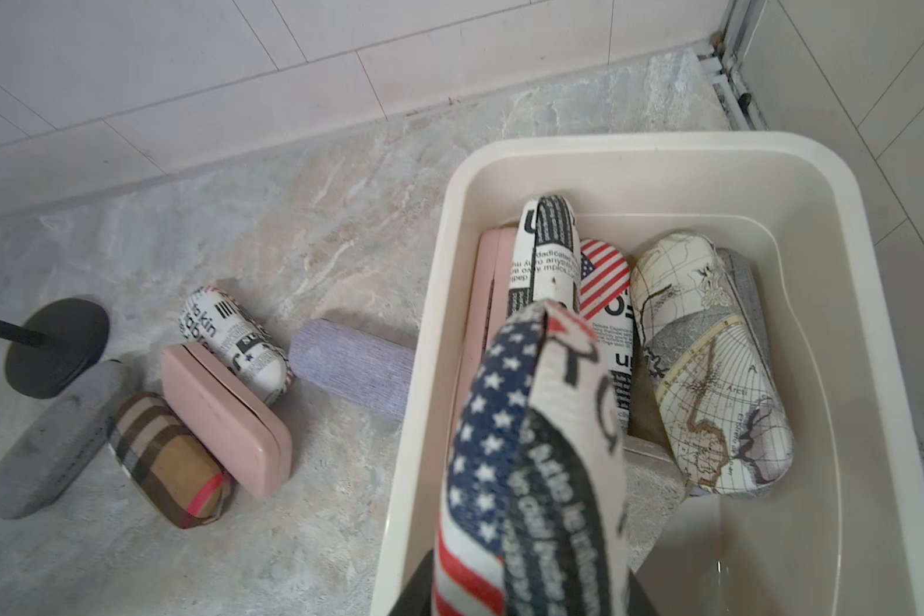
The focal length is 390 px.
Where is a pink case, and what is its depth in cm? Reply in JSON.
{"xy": [232, 421], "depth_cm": 34.5}
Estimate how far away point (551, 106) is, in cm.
50.0
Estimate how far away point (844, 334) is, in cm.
19.9
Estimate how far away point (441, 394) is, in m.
0.218
